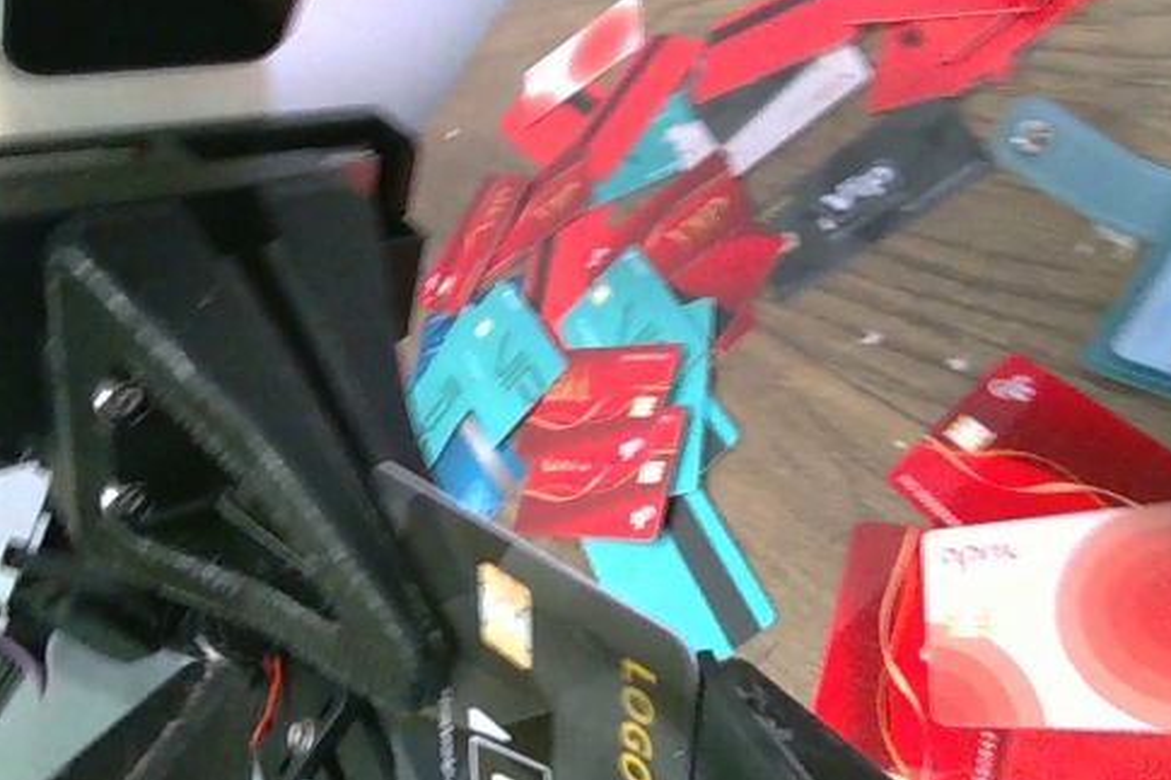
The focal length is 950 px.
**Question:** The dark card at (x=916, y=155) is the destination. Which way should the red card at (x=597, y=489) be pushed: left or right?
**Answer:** right

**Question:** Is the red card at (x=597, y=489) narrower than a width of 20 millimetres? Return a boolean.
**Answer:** False

